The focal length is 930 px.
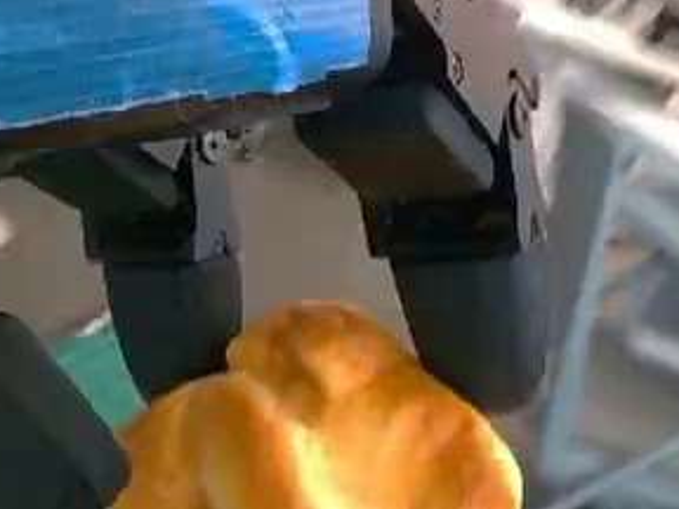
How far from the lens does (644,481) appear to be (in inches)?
47.38

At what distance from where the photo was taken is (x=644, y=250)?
4.996ft

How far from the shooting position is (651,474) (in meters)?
1.208

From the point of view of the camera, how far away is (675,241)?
4.764 ft

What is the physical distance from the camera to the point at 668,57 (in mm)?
3438

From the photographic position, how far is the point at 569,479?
1.195 m

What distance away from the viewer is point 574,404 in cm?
117.4

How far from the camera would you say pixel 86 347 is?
44.1cm
